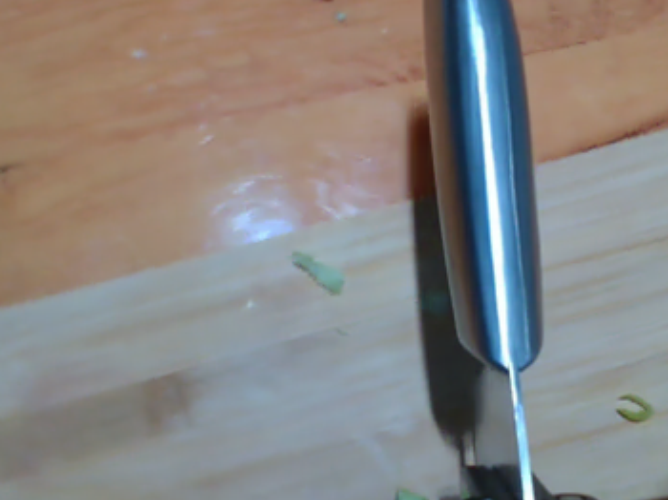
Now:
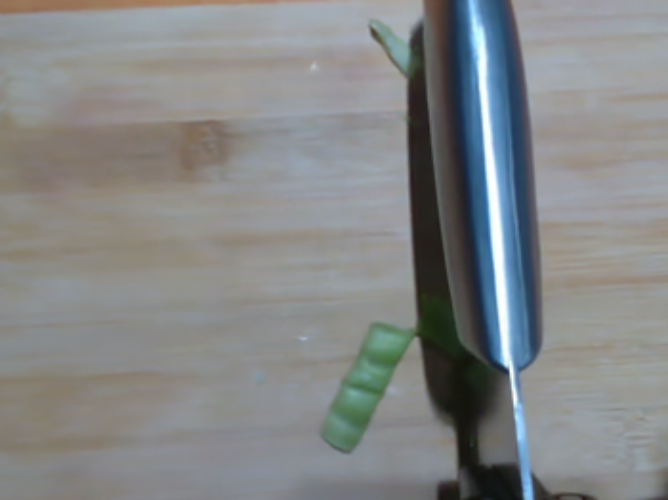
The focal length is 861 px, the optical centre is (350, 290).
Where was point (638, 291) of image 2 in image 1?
[588, 445]
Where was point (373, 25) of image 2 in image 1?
[295, 258]
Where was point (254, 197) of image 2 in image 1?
[221, 436]
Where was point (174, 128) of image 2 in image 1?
[135, 389]
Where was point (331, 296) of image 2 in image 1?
out of view
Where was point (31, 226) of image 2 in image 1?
out of view
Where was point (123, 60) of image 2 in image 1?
[75, 336]
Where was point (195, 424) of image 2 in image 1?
out of view
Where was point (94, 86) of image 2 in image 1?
[53, 367]
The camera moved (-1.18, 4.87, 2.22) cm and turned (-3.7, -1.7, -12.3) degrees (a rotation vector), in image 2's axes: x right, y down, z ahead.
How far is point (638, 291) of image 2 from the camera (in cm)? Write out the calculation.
Same point in image 1: (588, 445)
Lens distortion: small
Without the rotation = (588, 445) rotated by (3.7, 1.7, 12.3) degrees = (580, 439)
Shift in y = 439 - 291 = 148 px
Pixels from centre = 439 - 290 = 149 px
Depth = (focal length × move down - pixels from centre × move ahead) / shift = (861 × 4.87 - 149 × 2.22) / 148 = (4193.07 - 330.78) / 148 = 3862.29 / 148 = 26.1 cm
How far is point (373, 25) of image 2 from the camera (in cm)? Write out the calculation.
Same point in image 1: (295, 258)
Lens distortion: small
Without the rotation = (295, 258) rotated by (3.7, 1.7, 12.3) degrees = (334, 194)
Shift in y = 194 - 25 = 169 px
Pixels from centre = 194 - 290 = -96 px
Depth = (focal length × move down - pixels from centre × move ahead) / shift = (861 × 4.87 - (-96) × 2.22) / 169 = (4193.07 - (-213.12)) / 169 = 4406.19 / 169 = 26.1 cm
